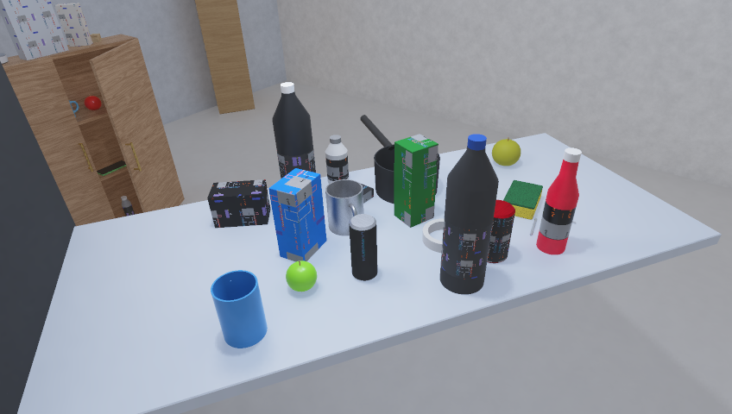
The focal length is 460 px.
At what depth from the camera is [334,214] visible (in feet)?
3.40

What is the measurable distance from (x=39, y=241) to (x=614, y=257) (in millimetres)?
1178

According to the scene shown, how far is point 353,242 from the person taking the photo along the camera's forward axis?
0.88 m

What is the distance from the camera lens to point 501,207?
36.29 inches

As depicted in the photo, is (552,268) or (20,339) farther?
(552,268)

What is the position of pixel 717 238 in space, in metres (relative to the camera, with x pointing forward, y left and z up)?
(1.030, -0.790, -0.071)

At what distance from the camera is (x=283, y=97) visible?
3.367 ft

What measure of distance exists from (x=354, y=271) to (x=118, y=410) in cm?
45.7

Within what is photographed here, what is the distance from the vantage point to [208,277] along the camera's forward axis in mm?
955

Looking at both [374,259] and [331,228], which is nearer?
[374,259]

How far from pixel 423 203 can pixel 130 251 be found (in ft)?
2.22

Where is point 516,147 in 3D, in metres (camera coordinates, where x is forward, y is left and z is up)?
(1.280, -0.421, 0.165)

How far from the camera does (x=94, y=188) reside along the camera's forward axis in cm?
237.5

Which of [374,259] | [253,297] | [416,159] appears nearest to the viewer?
[253,297]

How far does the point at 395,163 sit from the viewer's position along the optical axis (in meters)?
1.04

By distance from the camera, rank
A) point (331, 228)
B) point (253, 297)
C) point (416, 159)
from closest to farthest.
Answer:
point (253, 297), point (416, 159), point (331, 228)

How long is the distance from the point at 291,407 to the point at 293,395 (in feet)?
0.16

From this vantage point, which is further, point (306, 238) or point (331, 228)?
point (331, 228)

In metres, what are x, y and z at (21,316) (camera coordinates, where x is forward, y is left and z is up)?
(0.780, 0.587, -0.186)

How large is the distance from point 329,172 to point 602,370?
1.29 m

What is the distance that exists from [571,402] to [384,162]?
1104 millimetres

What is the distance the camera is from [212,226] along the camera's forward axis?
3.645 ft

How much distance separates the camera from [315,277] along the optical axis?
89.6 centimetres
